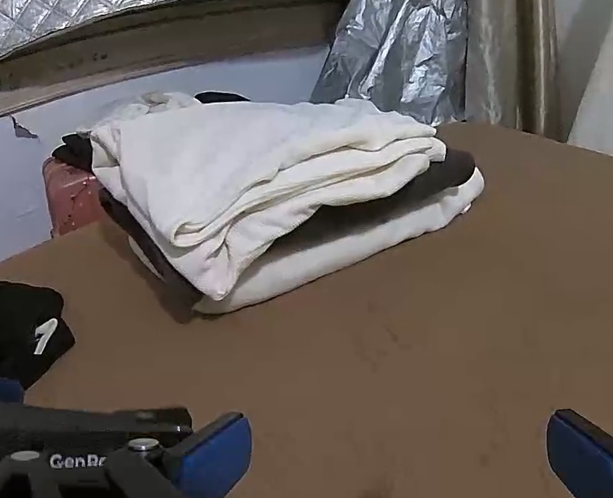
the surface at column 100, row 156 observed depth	56.5 centimeters
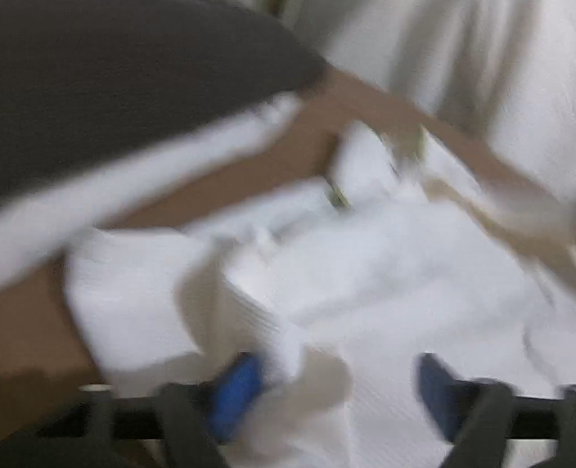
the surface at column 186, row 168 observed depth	27.9 centimeters
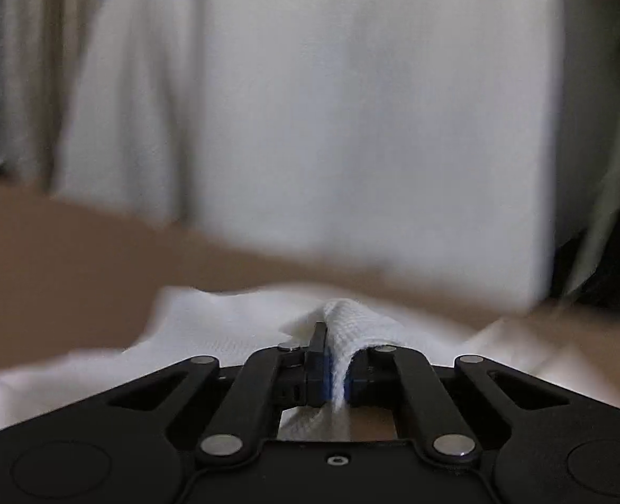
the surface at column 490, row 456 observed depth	5.5 centimeters
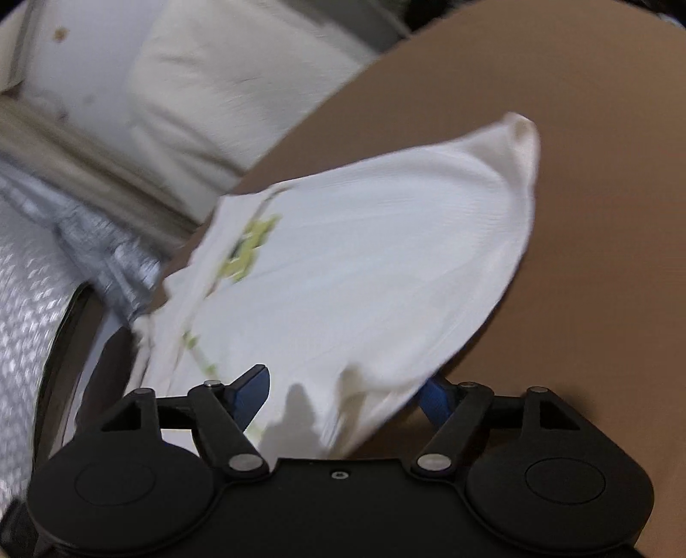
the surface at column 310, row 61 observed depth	69.1 centimeters
